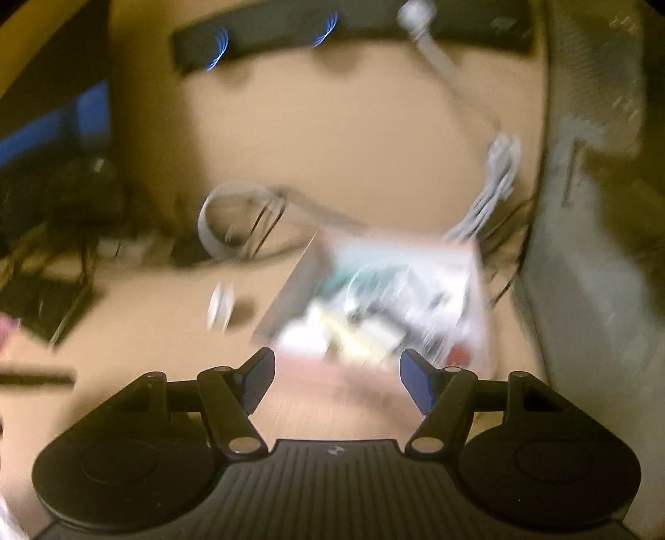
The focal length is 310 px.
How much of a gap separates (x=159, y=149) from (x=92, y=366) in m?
0.391

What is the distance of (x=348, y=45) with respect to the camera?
31.5 centimetres

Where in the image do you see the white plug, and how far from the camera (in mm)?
(220, 307), 348 mm

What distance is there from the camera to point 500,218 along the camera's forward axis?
1.257ft

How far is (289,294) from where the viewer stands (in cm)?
31.9

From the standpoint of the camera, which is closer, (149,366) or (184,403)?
(184,403)

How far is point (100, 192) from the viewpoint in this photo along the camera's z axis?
373mm

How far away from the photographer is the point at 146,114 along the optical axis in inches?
16.72

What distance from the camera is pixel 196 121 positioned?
1.389ft

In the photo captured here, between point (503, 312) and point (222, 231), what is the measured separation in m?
0.447

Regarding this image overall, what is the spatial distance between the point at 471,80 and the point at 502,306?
29.3 centimetres

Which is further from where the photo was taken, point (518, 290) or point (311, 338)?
point (518, 290)

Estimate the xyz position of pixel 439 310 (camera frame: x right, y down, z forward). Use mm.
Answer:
(115, 35, 335)

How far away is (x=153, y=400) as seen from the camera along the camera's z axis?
6.7 centimetres

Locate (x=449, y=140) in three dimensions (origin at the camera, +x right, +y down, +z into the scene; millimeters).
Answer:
(148, -185, 362)

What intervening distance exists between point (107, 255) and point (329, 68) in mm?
582

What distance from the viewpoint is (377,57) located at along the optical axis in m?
0.318

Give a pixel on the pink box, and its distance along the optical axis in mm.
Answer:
[297,286], 336 mm

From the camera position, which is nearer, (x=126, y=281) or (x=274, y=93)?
(x=274, y=93)

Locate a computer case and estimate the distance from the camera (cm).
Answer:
[589, 249], 20.9 cm
